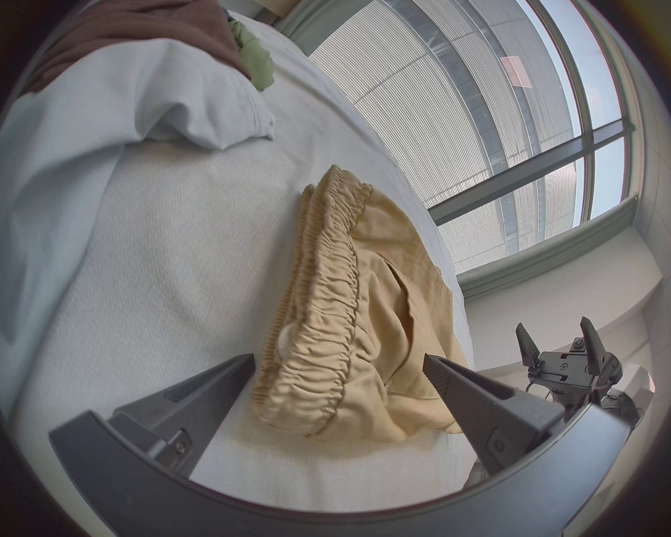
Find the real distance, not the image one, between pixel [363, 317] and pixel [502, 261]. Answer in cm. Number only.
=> 191.4
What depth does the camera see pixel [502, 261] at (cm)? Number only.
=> 127.6
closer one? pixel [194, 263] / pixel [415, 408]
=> pixel [194, 263]
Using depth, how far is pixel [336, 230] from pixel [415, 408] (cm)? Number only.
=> 13.4
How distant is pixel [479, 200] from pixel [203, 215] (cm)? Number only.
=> 150.9
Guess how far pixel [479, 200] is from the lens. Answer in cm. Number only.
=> 102.1
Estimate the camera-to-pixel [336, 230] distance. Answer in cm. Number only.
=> 9.8
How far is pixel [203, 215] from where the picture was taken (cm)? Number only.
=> 8.1
